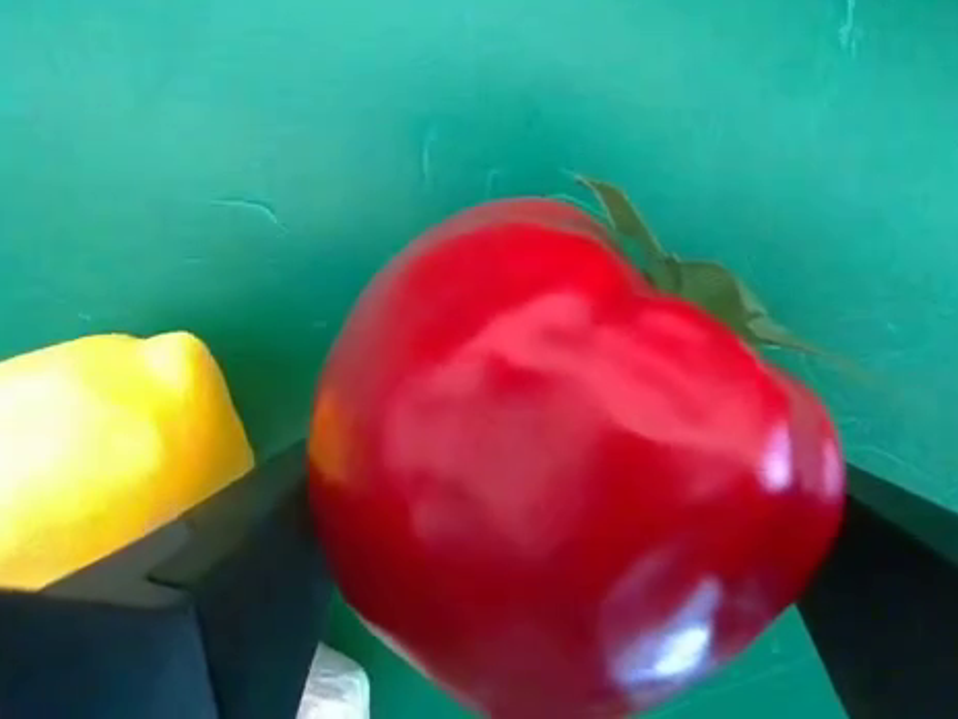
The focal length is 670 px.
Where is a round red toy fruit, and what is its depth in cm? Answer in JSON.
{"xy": [579, 467], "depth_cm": 7.0}
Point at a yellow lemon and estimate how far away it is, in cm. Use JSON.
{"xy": [69, 447], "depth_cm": 9.0}
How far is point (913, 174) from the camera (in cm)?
11.8
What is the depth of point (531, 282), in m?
0.08
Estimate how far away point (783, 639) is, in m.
0.14
